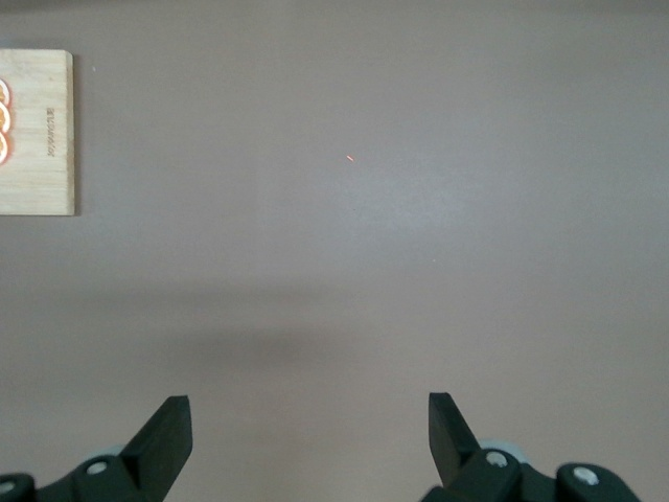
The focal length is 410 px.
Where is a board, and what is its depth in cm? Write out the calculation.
Location: (36, 77)
Edges: (37, 50), (37, 214)
Apparent size = 214 - 50 = 164 px
Real size ≈ 23.5 cm
Distance = focal length · real size / apparent size = 410 · 23.5 / 164 = 58.8 cm
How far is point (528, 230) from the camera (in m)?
0.595
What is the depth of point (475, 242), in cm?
59.7
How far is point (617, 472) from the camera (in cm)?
61.0
